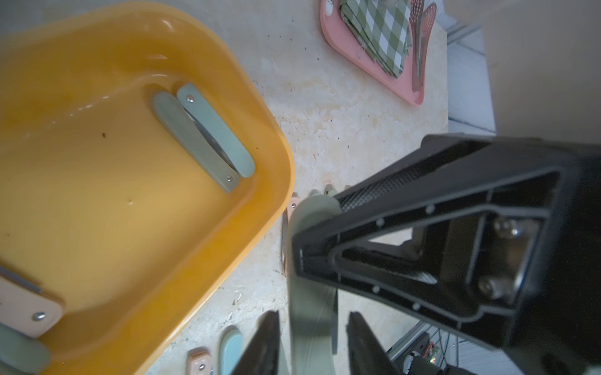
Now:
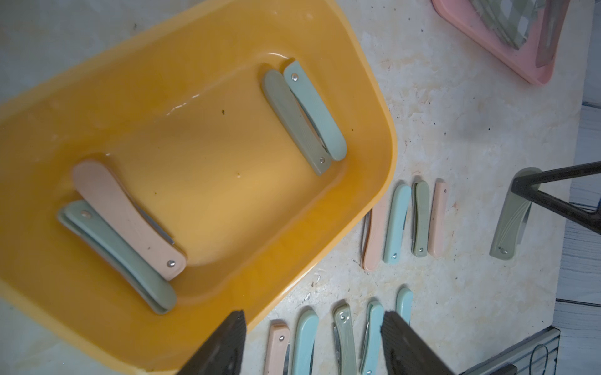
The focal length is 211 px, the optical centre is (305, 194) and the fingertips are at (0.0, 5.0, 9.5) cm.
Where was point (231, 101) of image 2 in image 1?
[114, 123]
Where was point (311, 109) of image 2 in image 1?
[212, 130]
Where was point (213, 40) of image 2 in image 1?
[73, 61]
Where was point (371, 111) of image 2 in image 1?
[268, 132]
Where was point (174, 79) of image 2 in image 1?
[21, 102]
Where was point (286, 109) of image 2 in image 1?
[183, 131]
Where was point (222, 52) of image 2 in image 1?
[92, 73]
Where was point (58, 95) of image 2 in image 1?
out of view
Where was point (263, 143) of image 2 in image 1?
[159, 166]
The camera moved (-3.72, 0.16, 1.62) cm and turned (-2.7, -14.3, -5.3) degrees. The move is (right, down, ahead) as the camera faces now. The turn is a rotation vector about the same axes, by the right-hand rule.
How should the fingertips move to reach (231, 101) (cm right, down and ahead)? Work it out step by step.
Same point in image 1: (114, 123)
Lens distortion: small
Corrected for the turn = (114, 123) rotated by (2.7, 14.3, 5.3) degrees = (198, 111)
Disparity in x = 198 − 231 = -33 px
Pixels from centre = 198 − 305 = -107 px
Depth = (focal length × move right − pixels from centre × move ahead) / disparity = (211 × (-3.72) − (-107) × 1.62) / (-33) = (-784.92 − (-173.34)) / (-33) = -611.58 / (-33) = 18.5 cm
Right of the camera ≈ -6.5 cm
Down from the camera ≈ -7.7 cm
From the fingertips = (right, down, depth) − fingertips = (-6.5, -7.7, 18.5) − (0.0, 5.0, 9.5) = (-6.5, -12.7, 9.0) cm
Between the fingers? no
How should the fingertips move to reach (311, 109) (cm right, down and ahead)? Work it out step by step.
Same point in image 1: (212, 130)
Lens distortion: small
Corrected for the turn = (212, 130) rotated by (2.7, 14.3, 5.3) degrees = (275, 118)
Disparity in x = 275 − 311 = -36 px
Pixels from centre = 275 − 305 = -30 px
Depth = (focal length × move right − pixels from centre × move ahead) / disparity = (211 × (-3.72) − (-30) × 1.62) / (-36) = (-784.92 − (-48.6)) / (-36) = -736.32 / (-36) = 20.5 cm
Right of the camera ≈ 0.6 cm
Down from the camera ≈ -7.8 cm
From the fingertips = (right, down, depth) − fingertips = (0.6, -7.8, 20.5) − (0.0, 5.0, 9.5) = (0.6, -12.8, 11.0) cm
Between the fingers? no
